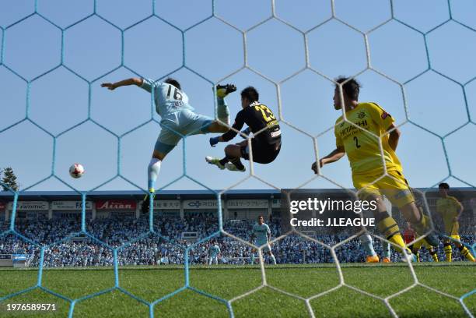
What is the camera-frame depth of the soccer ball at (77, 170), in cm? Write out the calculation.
Edges: (68, 170), (84, 170)
Physical span across the view ≈ 20.3 cm
Span in pixels = 84 − 68 = 16 px
Focal length ≈ 440 px
Distance from the camera = focal length × physical span / span in pixels = 440 × 20.3 / 16 = 558.2 cm
